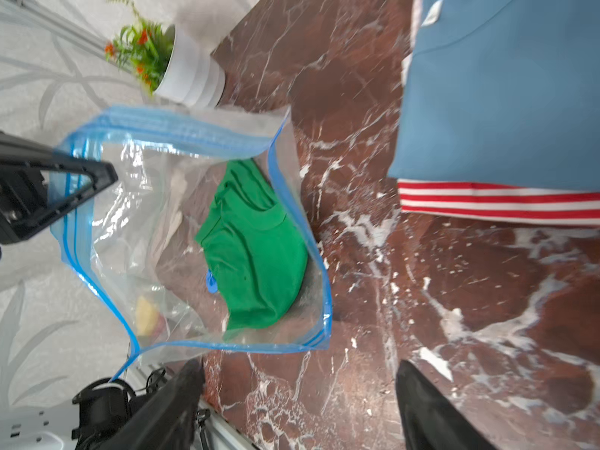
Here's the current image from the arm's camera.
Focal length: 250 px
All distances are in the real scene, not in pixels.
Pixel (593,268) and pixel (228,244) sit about 38.7 cm from each other.
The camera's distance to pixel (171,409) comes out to 7.2 cm.
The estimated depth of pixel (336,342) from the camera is 27.0 cm.
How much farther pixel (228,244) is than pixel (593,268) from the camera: 24.9 cm.
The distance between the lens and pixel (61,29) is 61.9 cm.
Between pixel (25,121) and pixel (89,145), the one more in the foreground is pixel (89,145).
